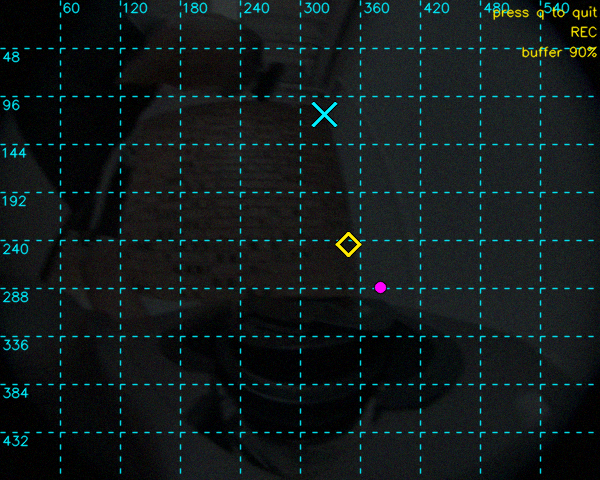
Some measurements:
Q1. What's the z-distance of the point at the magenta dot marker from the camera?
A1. 58.5 centimetres

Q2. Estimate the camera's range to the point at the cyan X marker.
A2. 107.3 centimetres

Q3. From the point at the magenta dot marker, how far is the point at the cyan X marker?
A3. 146.1 centimetres

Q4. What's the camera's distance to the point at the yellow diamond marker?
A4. 81.3 centimetres

